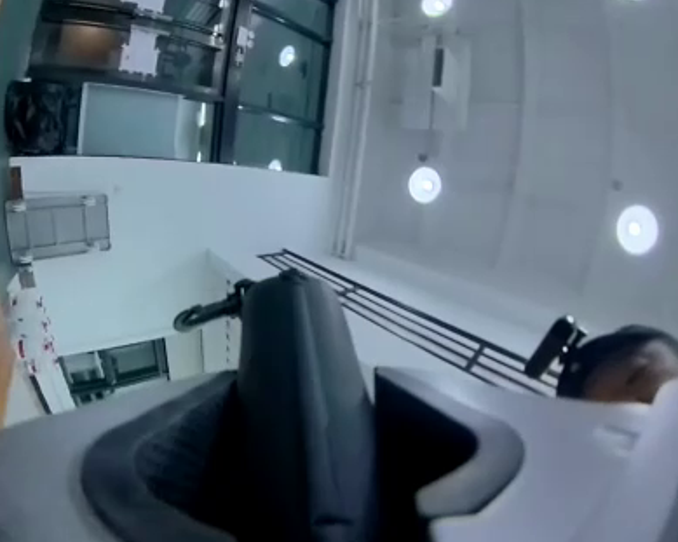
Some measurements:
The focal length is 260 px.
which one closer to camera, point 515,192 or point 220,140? I'd say point 220,140.
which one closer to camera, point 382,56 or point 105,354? I'd say point 105,354.
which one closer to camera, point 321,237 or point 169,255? I'd say point 169,255.
